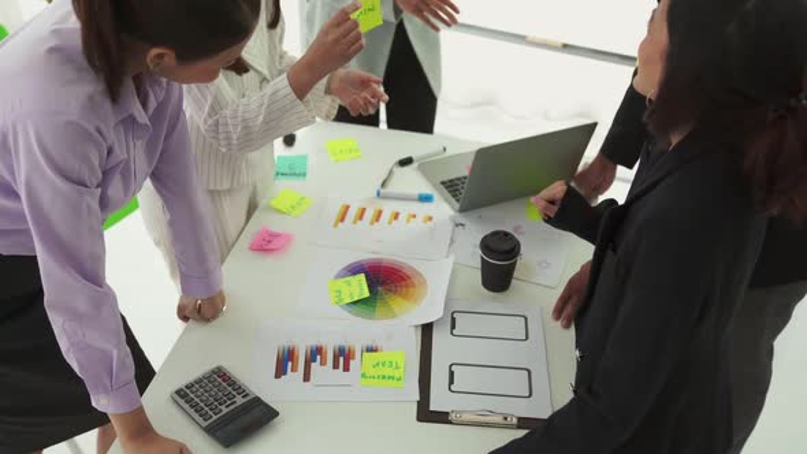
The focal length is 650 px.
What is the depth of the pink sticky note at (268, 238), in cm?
145.4
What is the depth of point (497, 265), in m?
1.311
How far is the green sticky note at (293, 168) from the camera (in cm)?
168.7
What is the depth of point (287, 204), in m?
1.565
